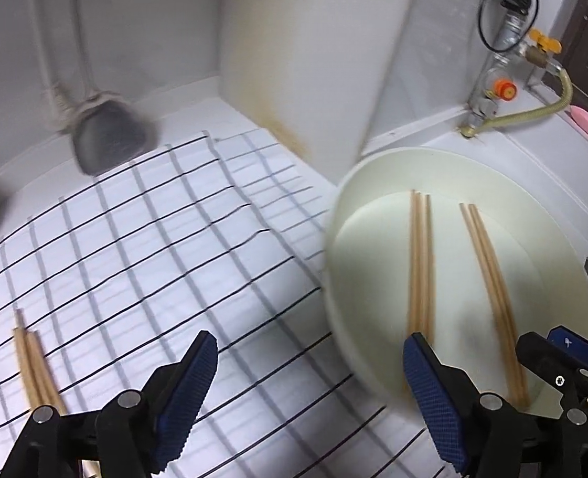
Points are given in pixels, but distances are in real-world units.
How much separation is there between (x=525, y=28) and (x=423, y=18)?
8.98 inches

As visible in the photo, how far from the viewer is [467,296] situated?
27.2cm

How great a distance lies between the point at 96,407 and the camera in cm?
20.1

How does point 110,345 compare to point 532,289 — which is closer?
point 110,345

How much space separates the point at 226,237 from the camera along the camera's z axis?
31.1cm

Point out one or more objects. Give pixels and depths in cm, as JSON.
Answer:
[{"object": "cream round basin", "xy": [568, 280], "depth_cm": 25.5}, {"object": "hanging metal ladle", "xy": [111, 139], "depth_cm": 32.0}, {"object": "checked cloth", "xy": [127, 259], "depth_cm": 28.7}]

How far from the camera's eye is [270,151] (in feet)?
1.25

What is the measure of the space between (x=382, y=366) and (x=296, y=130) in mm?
282

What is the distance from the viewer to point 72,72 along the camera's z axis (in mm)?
296

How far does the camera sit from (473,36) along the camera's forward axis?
0.34 m

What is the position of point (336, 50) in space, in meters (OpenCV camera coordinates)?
(0.039, -0.184, 0.274)

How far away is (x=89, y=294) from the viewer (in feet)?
0.85

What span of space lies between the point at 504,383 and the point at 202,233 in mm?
322

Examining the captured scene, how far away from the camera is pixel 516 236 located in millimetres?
323

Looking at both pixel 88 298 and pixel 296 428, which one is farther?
pixel 88 298

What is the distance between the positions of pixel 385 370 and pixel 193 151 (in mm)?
307

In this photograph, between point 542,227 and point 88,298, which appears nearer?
point 88,298

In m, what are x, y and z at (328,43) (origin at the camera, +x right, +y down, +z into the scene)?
(0.031, -0.195, 0.276)
